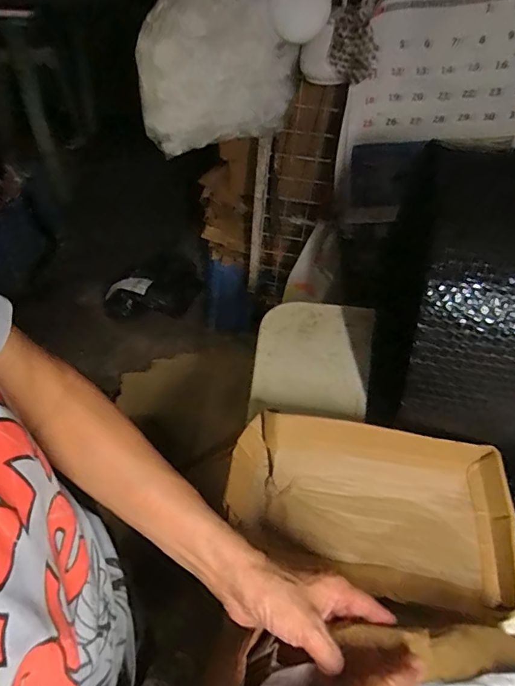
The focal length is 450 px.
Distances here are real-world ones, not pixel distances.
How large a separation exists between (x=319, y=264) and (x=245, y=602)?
0.82 meters

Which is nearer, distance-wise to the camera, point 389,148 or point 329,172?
point 389,148

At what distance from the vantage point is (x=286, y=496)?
54.6cm

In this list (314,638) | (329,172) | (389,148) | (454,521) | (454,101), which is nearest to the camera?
(314,638)

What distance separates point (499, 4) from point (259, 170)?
48.1 cm

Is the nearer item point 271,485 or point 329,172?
point 271,485

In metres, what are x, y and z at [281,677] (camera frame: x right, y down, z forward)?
(0.017, 0.240, 0.330)

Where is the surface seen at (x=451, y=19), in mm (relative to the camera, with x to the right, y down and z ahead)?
(291, -487, 677)

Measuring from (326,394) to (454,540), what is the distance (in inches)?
9.28

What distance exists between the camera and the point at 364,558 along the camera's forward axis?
507 mm

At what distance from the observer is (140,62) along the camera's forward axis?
0.70 meters

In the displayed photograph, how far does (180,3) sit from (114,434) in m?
0.64

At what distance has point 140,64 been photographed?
2.283 ft

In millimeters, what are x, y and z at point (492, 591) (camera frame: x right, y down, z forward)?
(246, 260, 490)

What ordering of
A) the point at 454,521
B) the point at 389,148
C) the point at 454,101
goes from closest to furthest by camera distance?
the point at 454,521 → the point at 454,101 → the point at 389,148

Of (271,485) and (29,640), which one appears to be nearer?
(29,640)

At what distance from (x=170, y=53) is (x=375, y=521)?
701mm

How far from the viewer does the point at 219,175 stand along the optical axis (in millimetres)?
1211

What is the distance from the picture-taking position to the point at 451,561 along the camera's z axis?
20.26 inches

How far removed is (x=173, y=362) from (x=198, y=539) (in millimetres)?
1051

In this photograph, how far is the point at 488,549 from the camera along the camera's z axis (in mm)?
516

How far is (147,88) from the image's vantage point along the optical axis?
706 mm

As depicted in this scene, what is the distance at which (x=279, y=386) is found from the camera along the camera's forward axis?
0.67m
